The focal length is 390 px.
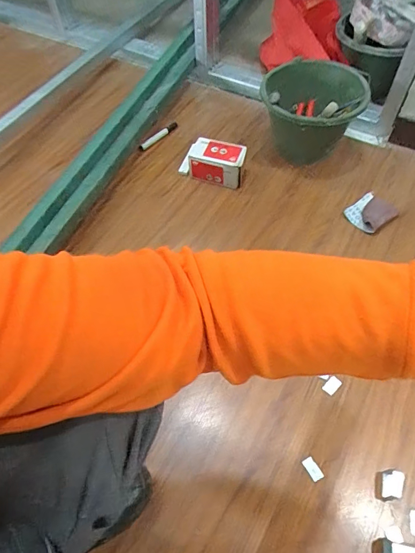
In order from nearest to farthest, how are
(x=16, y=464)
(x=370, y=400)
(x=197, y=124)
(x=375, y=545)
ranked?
(x=16, y=464) → (x=375, y=545) → (x=370, y=400) → (x=197, y=124)

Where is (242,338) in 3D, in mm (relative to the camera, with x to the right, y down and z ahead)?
(23, 41, 260)

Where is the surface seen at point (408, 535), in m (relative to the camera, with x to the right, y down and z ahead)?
(0.299, 0.384, 0.582)

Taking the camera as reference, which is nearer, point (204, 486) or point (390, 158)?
point (204, 486)

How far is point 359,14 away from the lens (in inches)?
39.70

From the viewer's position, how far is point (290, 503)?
1.996 ft

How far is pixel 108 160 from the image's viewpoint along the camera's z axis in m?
0.930

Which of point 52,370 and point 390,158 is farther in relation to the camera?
point 390,158

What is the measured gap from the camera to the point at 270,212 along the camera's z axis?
967 mm

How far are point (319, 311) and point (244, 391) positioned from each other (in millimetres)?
489

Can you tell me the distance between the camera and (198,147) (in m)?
0.972

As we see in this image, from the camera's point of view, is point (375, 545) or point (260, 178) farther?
point (260, 178)

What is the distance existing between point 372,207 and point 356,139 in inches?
10.18

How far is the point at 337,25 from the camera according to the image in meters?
1.190

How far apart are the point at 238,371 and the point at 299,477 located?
17.64 inches

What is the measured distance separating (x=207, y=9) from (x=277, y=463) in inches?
48.85

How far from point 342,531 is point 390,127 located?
0.939m

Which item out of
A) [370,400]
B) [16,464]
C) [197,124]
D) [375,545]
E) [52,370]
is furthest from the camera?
[197,124]

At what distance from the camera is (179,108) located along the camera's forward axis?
44.39 inches

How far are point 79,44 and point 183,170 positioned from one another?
57.0cm

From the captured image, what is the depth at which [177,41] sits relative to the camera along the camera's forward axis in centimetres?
116.5

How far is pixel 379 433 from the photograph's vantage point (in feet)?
2.173

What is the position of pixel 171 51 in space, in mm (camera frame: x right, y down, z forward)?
(-110, -683, 1190)
